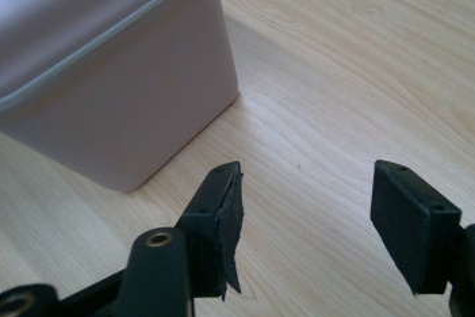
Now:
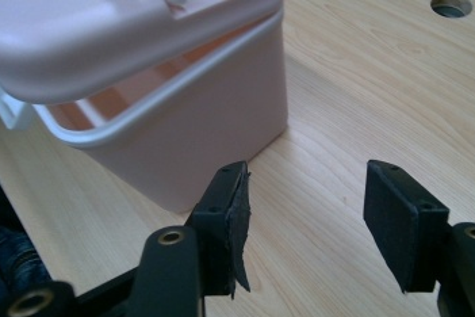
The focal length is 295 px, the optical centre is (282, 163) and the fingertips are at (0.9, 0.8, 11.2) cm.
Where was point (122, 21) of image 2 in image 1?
out of view
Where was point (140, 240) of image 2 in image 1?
[85, 225]
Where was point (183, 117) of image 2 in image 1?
[108, 81]
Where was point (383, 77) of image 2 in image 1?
[337, 40]
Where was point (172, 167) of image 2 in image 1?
[106, 141]
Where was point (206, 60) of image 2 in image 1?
[125, 13]
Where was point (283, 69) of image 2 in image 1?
[224, 29]
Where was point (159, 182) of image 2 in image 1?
[93, 158]
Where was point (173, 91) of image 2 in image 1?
[88, 48]
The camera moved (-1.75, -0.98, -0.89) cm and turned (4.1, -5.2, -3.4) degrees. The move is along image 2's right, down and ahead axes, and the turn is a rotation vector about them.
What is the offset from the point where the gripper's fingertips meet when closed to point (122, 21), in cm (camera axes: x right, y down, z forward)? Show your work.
Same point in image 1: out of view, so can't triangulate
Depth ≈ 12.5 cm
Right of the camera = (x - centre x) · depth / focal length = (122 - 282) · 12.5 / 295 = -6.8 cm
Down from the camera = (y - centre y) · depth / focal length = (21 - 163) · 12.5 / 295 = -6.0 cm
Offset = (right, down, depth) - fingertips = (-6.8, -6.0, 12.5) - (0.9, 0.8, 11.2) = (-7.7, -6.8, 1.3) cm
Between the fingers? no
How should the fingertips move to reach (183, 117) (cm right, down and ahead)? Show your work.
Same point in image 1: (108, 81)
Lens distortion: small
With the camera's turn undone = (108, 81) rotated by (-4.1, 5.2, 3.4) degrees = (149, 98)
Shift in x = 149 - 183 = -34 px
Pixels from centre = 149 - 282 = -133 px
Depth = (focal length · move right - pixels from centre · move ahead) / shift = (295 · (-1.75) - (-133) · (-0.89)) / (-34) = (-516.25 - 118.37) / (-34) = -634.62 / (-34) = 18.7 cm
Right of the camera = (x - centre x) · depth / focal length = (183 - 282) · 18.7 / 295 = -6.3 cm
Down from the camera = (y - centre y) · depth / focal length = (117 - 163) · 18.7 / 295 = -2.9 cm
Offset = (right, down, depth) - fingertips = (-6.3, -2.9, 18.7) - (0.9, 0.8, 11.2) = (-7.2, -3.7, 7.5) cm
Between the fingers? no
